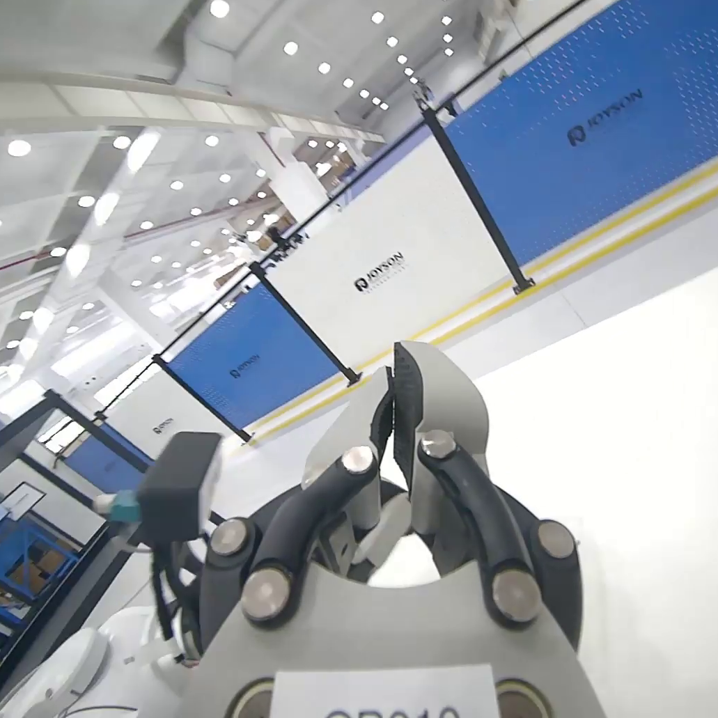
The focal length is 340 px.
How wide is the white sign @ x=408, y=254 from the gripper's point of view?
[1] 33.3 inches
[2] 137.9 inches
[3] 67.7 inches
1
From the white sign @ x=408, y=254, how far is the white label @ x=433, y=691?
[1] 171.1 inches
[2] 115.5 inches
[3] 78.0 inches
3
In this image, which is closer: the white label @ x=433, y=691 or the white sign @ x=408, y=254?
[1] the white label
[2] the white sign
1
